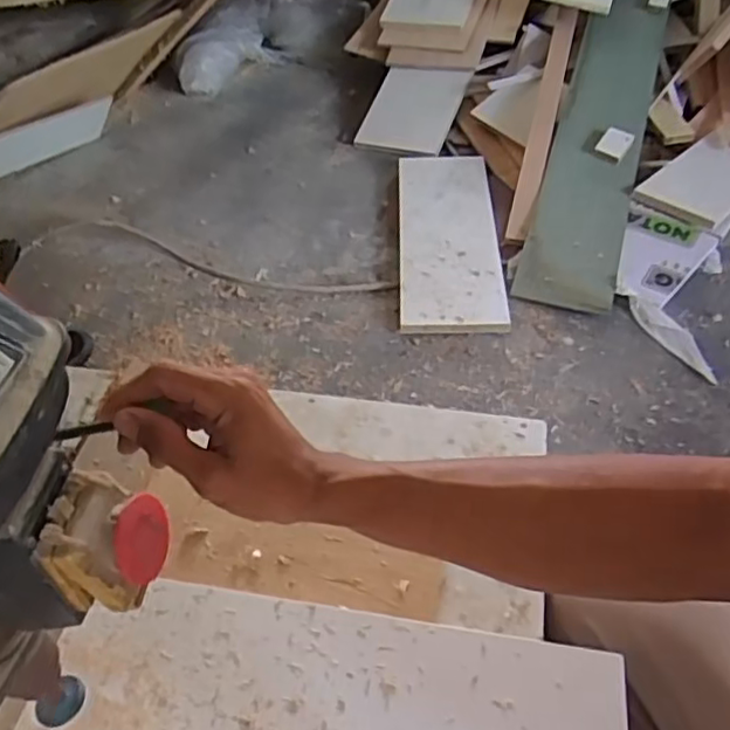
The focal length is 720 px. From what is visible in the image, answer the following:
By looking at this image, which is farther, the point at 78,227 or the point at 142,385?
the point at 78,227

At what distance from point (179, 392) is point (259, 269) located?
0.825 meters

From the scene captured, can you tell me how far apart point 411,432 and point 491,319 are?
43.6cm

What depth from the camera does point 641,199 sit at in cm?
123.3

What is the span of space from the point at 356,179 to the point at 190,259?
1.227 feet

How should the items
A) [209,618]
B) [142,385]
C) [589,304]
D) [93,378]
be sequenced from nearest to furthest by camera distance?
[142,385] → [209,618] → [93,378] → [589,304]

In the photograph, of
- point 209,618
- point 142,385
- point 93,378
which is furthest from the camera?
point 93,378

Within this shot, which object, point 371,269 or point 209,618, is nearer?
point 209,618

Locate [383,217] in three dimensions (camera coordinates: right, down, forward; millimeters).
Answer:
(34, -275, 1336)

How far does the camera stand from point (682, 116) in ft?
4.590

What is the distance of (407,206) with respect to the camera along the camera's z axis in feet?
4.242

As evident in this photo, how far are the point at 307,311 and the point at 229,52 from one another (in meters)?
0.871

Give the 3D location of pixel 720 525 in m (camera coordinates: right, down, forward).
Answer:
(0.188, 0.085, 0.382)

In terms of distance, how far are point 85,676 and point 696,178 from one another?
121.8cm

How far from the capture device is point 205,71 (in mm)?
1671

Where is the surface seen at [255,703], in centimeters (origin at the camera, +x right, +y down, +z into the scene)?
(-7.7, 23.8, 50.5)

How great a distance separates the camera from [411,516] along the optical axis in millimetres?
428

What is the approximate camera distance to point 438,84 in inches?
58.20

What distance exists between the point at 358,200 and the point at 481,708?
103.5 centimetres

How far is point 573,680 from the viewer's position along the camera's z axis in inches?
19.95

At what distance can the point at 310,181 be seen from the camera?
1.406 m

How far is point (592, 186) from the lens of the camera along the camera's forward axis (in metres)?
1.251

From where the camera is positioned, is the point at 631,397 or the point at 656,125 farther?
the point at 656,125
